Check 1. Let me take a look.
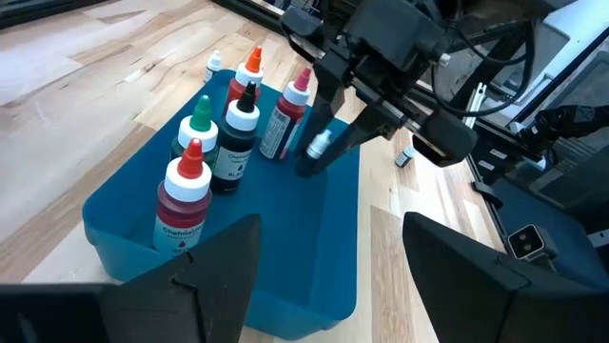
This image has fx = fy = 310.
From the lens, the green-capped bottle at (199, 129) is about 22.1 centimeters away.
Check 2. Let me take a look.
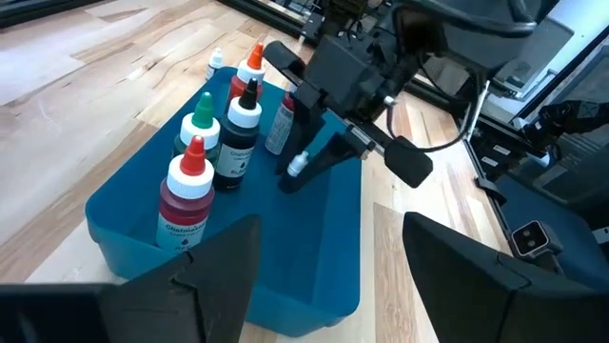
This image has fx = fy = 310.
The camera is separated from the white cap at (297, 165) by 29.1 centimeters.
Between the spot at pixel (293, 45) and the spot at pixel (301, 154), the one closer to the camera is the spot at pixel (301, 154).
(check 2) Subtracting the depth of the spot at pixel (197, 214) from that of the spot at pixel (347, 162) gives 17.0 centimeters.
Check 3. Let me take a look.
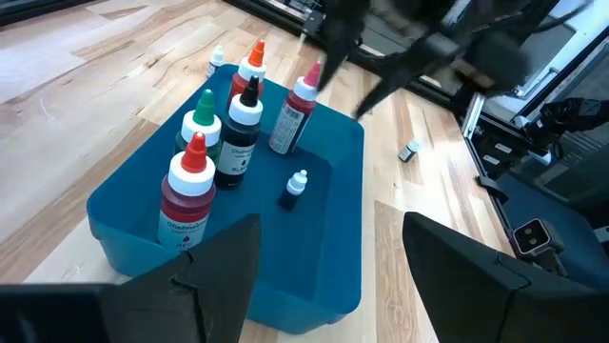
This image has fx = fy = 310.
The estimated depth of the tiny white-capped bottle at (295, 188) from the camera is 30.9 centimeters.
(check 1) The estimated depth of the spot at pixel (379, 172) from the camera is 46.9 centimeters.
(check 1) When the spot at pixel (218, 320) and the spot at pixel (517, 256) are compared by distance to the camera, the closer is the spot at pixel (218, 320).
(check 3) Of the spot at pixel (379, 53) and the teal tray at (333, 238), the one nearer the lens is the teal tray at (333, 238).
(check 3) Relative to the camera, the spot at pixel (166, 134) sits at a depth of 26.1 centimeters.
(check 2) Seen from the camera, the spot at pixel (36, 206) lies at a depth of 23.7 centimeters.
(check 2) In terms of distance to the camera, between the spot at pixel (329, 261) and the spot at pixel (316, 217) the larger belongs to the spot at pixel (316, 217).
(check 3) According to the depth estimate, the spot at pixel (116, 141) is 30.7 centimeters from the camera.
